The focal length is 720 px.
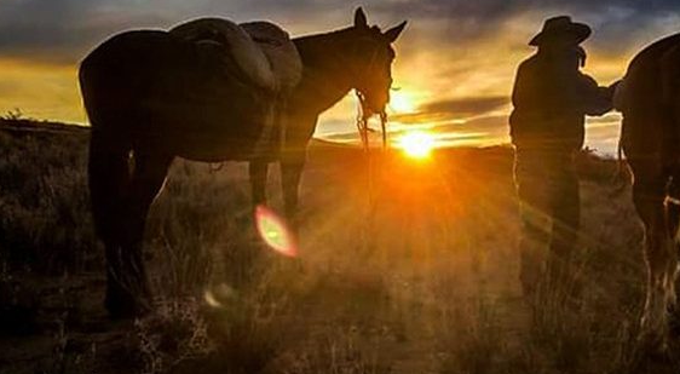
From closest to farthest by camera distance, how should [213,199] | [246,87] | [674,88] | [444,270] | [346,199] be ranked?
1. [674,88]
2. [246,87]
3. [444,270]
4. [213,199]
5. [346,199]

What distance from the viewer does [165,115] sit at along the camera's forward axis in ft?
17.6

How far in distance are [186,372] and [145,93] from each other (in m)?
2.06

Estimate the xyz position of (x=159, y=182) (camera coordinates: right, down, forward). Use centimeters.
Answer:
(-136, -4, 544)

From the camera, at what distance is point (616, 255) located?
8.96m

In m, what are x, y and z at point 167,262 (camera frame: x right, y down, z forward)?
(-1.81, 0.79, 7.60)

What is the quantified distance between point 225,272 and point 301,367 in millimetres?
2615

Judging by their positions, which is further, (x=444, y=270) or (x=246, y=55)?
(x=444, y=270)

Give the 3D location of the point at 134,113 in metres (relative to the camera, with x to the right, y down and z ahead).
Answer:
(-1.48, -0.54, 5.24)

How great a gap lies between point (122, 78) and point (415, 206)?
34.1 ft

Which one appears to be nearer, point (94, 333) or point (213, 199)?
point (94, 333)

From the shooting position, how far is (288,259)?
7.79m

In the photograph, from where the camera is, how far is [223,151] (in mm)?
6211

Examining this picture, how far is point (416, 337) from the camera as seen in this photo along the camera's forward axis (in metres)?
5.35

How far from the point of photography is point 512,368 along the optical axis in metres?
4.40

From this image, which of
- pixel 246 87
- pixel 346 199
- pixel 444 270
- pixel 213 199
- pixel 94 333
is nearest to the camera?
pixel 94 333

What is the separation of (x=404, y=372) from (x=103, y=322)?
7.78ft

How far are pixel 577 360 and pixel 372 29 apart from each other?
5597 mm

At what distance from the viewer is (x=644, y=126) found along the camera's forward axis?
15.3 feet

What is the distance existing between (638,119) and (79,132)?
136 ft

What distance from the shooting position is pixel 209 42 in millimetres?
5807

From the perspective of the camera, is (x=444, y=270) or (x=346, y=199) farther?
(x=346, y=199)

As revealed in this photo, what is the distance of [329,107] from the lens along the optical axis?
9.04 meters
